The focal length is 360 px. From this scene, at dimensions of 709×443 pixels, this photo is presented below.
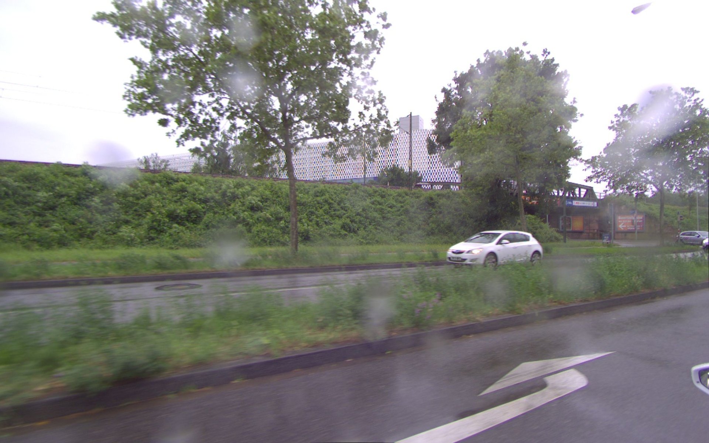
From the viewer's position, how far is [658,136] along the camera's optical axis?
92.3 ft

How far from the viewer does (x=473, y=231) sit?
3565 cm

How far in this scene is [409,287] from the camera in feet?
18.0

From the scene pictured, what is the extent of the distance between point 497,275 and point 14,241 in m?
23.1

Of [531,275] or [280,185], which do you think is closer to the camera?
[531,275]

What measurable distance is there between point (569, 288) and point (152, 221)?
76.9ft

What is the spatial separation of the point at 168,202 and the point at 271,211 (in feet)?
22.9

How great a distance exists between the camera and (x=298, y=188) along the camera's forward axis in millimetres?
32738

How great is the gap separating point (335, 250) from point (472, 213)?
23604mm

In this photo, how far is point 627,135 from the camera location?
3320cm

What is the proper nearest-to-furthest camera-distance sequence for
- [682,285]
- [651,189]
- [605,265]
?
[605,265], [682,285], [651,189]

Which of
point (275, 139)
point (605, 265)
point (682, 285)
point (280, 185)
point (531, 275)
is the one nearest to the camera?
point (531, 275)

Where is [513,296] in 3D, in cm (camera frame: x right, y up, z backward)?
(262, -117, -609)

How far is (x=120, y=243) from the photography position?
20323 mm

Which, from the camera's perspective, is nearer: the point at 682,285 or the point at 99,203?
the point at 682,285

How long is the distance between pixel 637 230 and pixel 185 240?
221 feet

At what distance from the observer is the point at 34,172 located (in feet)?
76.2

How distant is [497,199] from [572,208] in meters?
39.6

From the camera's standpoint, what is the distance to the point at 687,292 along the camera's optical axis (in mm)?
8323

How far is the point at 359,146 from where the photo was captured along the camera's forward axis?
1481 cm

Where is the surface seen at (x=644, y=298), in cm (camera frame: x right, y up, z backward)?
(604, -151, -765)

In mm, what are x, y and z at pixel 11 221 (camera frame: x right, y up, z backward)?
(-19014, 158, -19982)

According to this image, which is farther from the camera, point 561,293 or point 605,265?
point 605,265
